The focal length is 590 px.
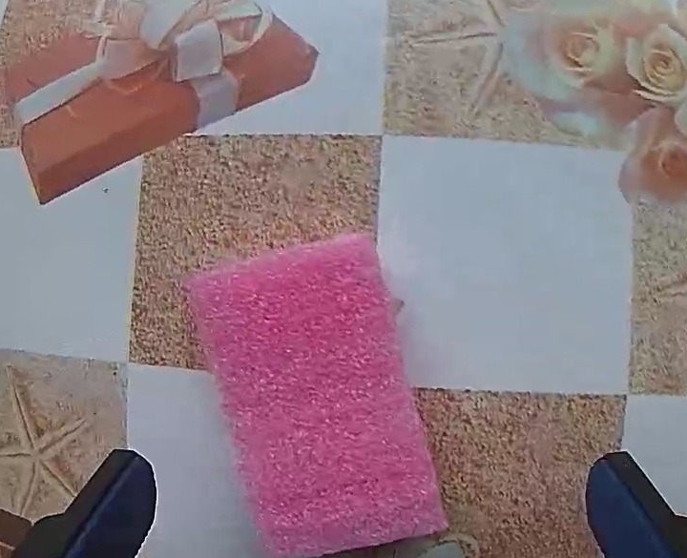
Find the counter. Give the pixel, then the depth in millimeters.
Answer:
(495, 206), 157 millimeters

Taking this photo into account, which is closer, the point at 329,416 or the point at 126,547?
the point at 126,547

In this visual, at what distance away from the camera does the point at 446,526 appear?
0.141 m

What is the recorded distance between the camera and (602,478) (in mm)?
100

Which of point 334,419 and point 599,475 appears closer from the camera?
point 599,475

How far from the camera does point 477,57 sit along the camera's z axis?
0.159m

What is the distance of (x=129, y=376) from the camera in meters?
0.168

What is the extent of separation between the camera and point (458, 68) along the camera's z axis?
16.0cm

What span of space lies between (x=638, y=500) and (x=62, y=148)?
186 mm

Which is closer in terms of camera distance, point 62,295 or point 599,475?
point 599,475

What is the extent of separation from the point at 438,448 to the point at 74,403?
0.370 ft

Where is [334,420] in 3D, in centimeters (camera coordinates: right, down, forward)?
(-0.2, 3.5, 14.2)

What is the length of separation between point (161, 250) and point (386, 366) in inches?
2.98

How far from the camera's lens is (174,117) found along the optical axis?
0.558 ft

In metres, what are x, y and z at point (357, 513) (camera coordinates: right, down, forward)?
(0.003, 0.060, 0.142)

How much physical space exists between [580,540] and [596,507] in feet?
0.199

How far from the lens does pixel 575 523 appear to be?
15.0 cm

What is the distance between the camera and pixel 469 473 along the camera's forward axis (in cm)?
15.5

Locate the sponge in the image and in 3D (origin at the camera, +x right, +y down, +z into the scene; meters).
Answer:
(319,391), at (-0.006, 0.028, 0.143)
